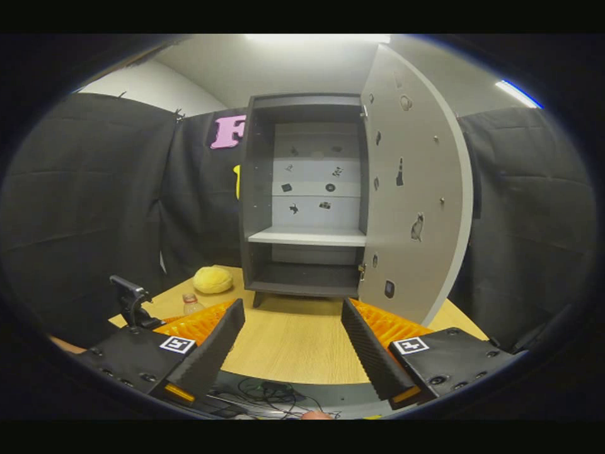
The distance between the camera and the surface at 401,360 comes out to 0.061 meters.
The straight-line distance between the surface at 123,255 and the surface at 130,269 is 0.103 meters.
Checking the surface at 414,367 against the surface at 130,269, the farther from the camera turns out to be the surface at 130,269.
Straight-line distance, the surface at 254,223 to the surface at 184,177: 0.587 meters.
